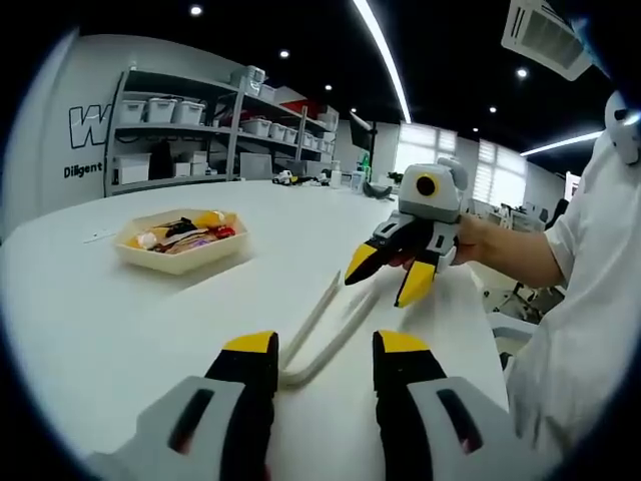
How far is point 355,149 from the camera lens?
16.422 feet

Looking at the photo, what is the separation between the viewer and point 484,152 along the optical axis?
394.9 centimetres

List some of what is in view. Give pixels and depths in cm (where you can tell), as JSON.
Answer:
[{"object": "food tray", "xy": [179, 244], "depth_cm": 21.8}, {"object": "white table", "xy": [90, 321]}]

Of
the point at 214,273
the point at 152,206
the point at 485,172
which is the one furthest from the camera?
the point at 485,172

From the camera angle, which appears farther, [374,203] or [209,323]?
[374,203]

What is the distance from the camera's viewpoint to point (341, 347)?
146 mm

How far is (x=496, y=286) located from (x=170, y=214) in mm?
2857

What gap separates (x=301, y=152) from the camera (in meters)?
3.831

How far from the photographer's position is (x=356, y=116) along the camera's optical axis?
6.173 ft

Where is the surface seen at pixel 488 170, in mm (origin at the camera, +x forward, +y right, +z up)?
(4009, 4177, 1770)

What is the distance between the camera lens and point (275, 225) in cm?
41.6

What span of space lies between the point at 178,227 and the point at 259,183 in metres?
1.023

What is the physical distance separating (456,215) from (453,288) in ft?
0.354

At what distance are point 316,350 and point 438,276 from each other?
0.241 metres

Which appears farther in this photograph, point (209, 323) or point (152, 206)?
point (152, 206)

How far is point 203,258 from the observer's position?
21.1cm

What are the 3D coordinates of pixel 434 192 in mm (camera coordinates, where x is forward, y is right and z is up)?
(212, 123, 53)

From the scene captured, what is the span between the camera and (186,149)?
6.861ft
